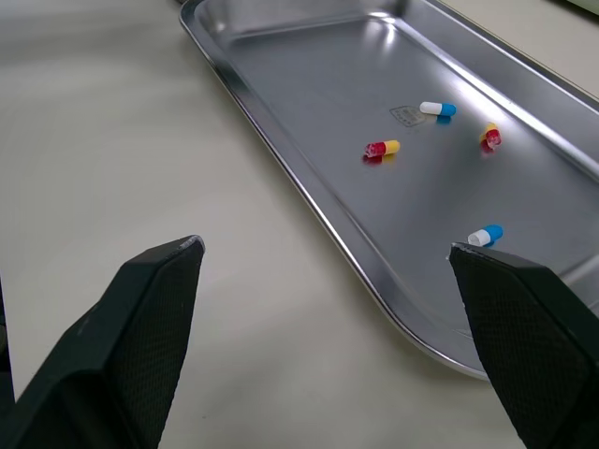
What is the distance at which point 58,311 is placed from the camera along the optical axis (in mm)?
136

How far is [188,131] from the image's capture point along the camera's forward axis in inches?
7.94

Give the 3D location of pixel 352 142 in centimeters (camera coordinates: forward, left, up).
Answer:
(21.3, -3.1, 4.9)

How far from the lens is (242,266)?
0.155 m

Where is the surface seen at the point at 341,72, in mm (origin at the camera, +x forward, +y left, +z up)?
(257, -30, 109)

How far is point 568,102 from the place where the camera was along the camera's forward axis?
0.233 m

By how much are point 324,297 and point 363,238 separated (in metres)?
0.029

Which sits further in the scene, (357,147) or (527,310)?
(357,147)

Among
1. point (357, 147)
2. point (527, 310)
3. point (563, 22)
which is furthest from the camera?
point (563, 22)

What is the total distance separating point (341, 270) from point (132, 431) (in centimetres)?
11.0

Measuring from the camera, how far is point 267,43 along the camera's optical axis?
0.879ft

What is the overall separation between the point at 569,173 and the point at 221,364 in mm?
228

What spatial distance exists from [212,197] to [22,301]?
0.085 metres

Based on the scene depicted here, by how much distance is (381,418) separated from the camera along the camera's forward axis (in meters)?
0.124

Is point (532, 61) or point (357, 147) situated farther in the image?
point (532, 61)

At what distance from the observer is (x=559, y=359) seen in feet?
0.199

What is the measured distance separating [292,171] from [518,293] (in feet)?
0.354

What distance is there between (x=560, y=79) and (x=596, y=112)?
3.3 cm

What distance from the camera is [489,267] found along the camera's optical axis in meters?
0.081

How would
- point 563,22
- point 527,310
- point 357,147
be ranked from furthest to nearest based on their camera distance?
point 563,22 → point 357,147 → point 527,310

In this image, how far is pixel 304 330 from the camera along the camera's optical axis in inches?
5.55

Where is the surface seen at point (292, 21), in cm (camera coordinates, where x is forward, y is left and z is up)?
(28.8, 0.5, 16.3)

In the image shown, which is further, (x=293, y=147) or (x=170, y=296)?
(x=293, y=147)
